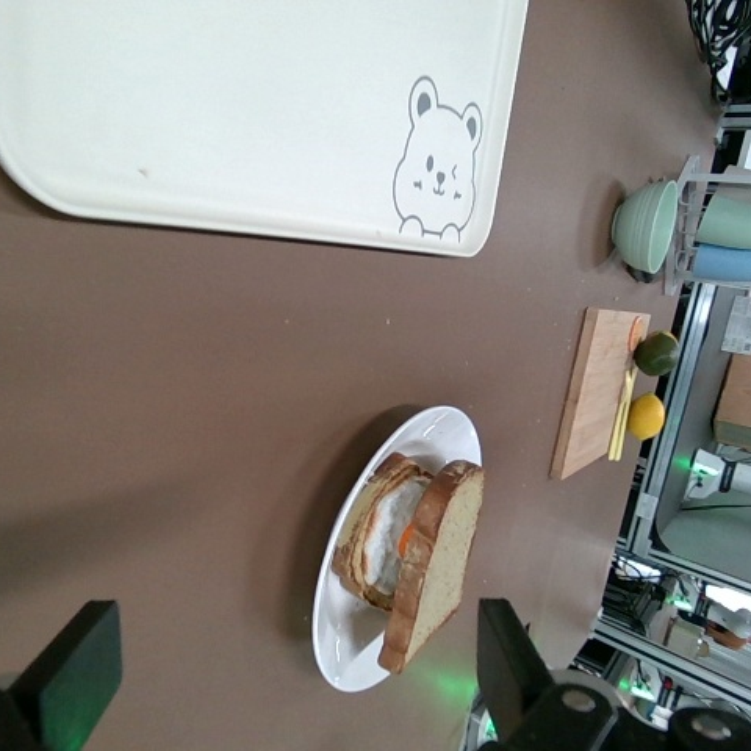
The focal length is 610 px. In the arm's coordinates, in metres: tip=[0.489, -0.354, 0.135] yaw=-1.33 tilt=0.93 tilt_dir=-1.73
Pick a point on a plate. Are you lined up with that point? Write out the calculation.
Plate: at (438, 437)
Going straight down, the gripper lands at: (42, 452)
Error right in the picture ≈ 0.282 m
Error up in the picture ≈ -0.106 m, ignoring height (the point only appears above the landing spot because of the viewpoint)
Picture right, in the arm's axes = (cos(yaw), sin(yaw)) = (cos(-1.33), sin(-1.33)) = (0.238, -0.971)
Picture up, in the arm's axes = (-sin(yaw), cos(yaw)) = (0.971, 0.238)
Move = error right × picture right + error up × picture up = 0.282 × (0.238, -0.971) + (-0.106) × (0.971, 0.238) = (-0.036, -0.299) m
Target = tip + move = (0.489, -0.354) + (-0.036, -0.299) = (0.453, -0.653) m
Length of the move = √((-0.036)² + (-0.299)²) = 0.301 m
Lined up (within 0.02 m)? 0.301 ≥ 0.02, so no
